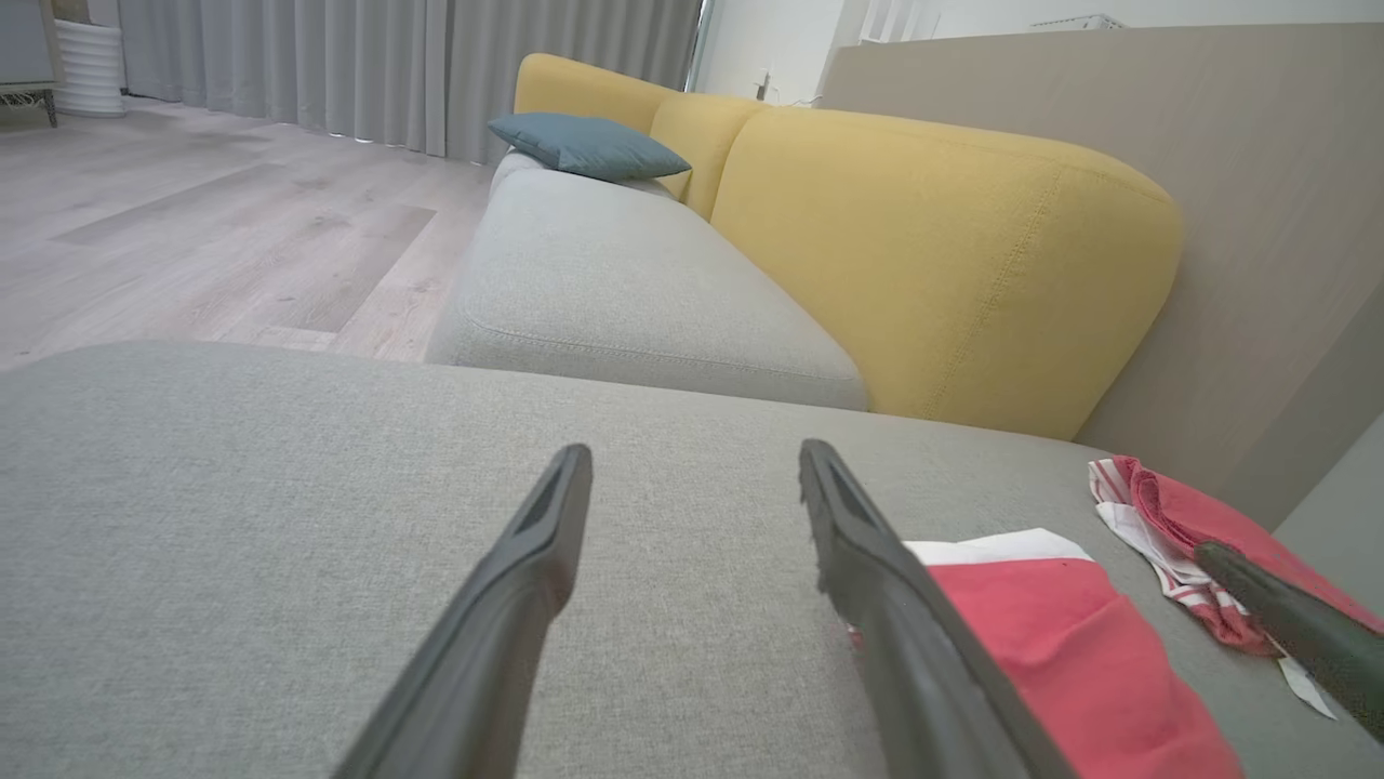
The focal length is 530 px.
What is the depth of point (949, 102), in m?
1.156
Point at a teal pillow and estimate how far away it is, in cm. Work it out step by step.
Pixel: (593, 147)
Edge pixels: (488, 125), (689, 167)
Apparent size = √((689 - 488)² + (167 - 125)²) = 205 px
Physical size ≈ 65.1 cm
Distance = focal length × physical size / apparent size = 530 × 65.1 / 205 = 168.3 cm
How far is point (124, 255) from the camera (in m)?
1.157
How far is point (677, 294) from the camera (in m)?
0.715
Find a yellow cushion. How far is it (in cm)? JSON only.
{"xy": [973, 247], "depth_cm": 64.5}
